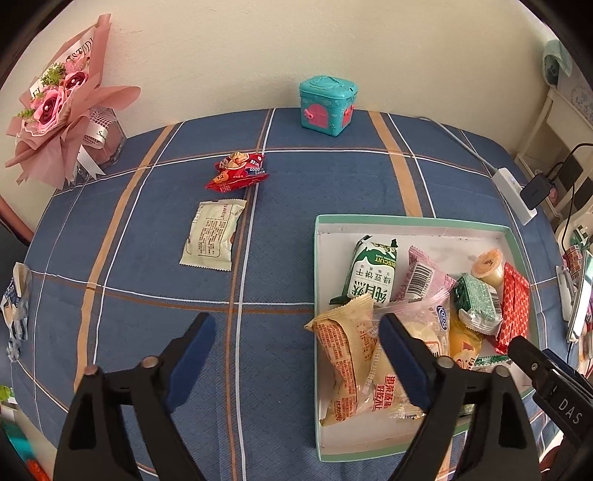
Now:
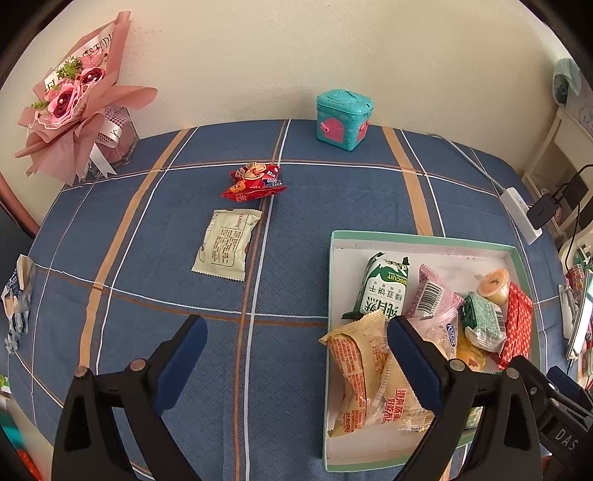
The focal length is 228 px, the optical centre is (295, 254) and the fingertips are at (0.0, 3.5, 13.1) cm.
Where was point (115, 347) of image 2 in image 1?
[110, 345]
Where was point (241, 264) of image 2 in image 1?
[227, 254]
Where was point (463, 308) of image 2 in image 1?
[456, 290]
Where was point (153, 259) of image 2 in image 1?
[143, 255]
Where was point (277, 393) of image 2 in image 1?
[268, 382]
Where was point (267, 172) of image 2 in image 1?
[250, 161]
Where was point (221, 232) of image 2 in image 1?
[207, 223]
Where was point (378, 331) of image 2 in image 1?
[366, 315]
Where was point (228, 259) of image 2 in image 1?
[214, 250]
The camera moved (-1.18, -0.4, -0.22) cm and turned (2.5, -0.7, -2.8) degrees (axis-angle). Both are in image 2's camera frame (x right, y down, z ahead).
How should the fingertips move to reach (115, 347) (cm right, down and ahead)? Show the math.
Match in image 1: (110, 345)
Lens distortion: too large to triangulate
Depth by eye ≈ 19.1 cm
Right of the camera ≈ -21.6 cm
Down from the camera ≈ 11.2 cm
From the fingertips = (right, down, depth) − fingertips = (-21.6, 11.2, 19.1) − (0.0, 3.5, 13.1) = (-21.6, 7.7, 6.0) cm
Between the fingers? no
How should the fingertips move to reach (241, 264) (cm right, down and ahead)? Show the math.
Match in image 1: (227, 254)
Lens distortion: too large to triangulate
Depth by eye ≈ 23.5 cm
Right of the camera ≈ -5.7 cm
Down from the camera ≈ 1.1 cm
From the fingertips = (right, down, depth) − fingertips = (-5.7, 1.1, 23.5) − (0.0, 3.5, 13.1) = (-5.7, -2.4, 10.4) cm
Between the fingers? no
